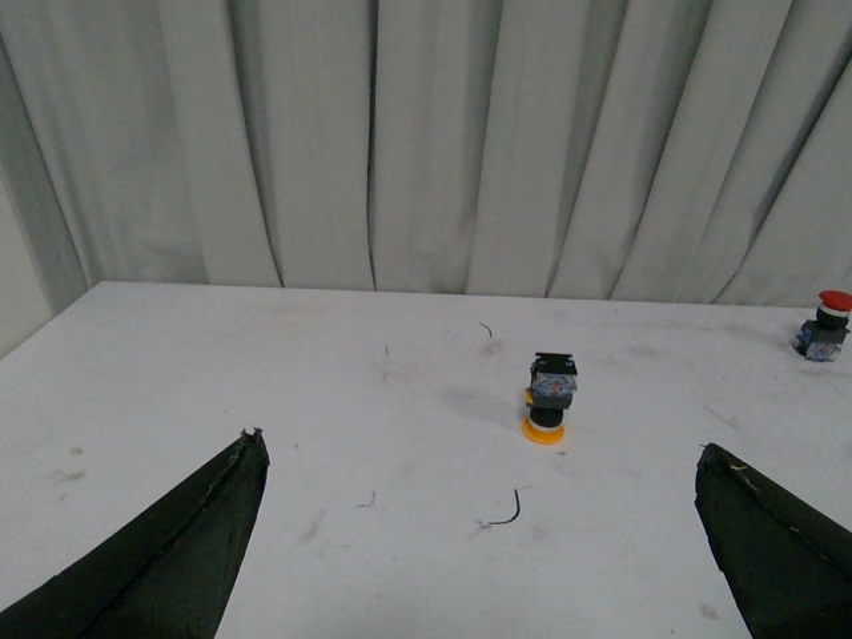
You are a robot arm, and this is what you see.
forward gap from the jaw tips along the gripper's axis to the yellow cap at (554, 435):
0.28 metres
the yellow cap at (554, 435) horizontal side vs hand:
Right
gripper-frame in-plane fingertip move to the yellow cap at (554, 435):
Right 0.10 metres; down 0.25 metres
